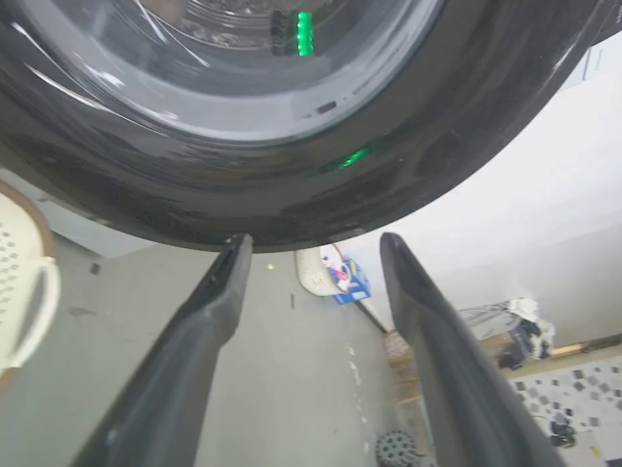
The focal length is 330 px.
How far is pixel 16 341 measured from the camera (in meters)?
0.38

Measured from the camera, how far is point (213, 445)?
26.20 inches

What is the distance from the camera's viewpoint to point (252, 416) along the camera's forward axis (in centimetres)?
80.4

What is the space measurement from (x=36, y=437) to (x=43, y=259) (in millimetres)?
240

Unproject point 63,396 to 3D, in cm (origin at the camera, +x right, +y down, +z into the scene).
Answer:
(-35.6, 23.4, 46.8)

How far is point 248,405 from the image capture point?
79.6 centimetres

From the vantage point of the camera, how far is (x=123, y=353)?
562 mm

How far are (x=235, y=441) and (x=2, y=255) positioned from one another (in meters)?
0.58

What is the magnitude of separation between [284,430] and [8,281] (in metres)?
0.73

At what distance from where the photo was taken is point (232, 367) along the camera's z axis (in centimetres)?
80.5

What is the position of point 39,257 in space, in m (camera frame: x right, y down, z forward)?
(-0.335, 0.030, 0.402)

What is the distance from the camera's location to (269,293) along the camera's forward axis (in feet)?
3.45

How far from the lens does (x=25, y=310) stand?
1.310 ft

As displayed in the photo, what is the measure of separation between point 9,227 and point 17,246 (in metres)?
0.03

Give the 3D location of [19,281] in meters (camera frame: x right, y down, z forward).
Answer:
(-0.364, 0.060, 0.405)

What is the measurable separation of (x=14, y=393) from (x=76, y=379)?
0.08 metres

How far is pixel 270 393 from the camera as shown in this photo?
35.11 inches
